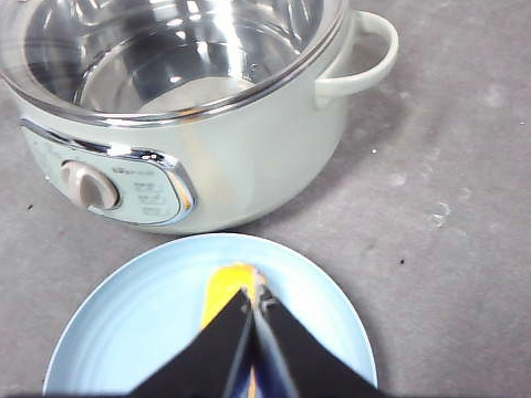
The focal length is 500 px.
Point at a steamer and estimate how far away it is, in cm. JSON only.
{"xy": [224, 150], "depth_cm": 29.5}
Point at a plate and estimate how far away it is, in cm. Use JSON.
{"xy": [134, 327], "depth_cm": 34.1}
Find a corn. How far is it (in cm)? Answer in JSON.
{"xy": [221, 284], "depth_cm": 33.7}
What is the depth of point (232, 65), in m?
0.46
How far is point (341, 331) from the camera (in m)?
0.32
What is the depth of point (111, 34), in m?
0.42
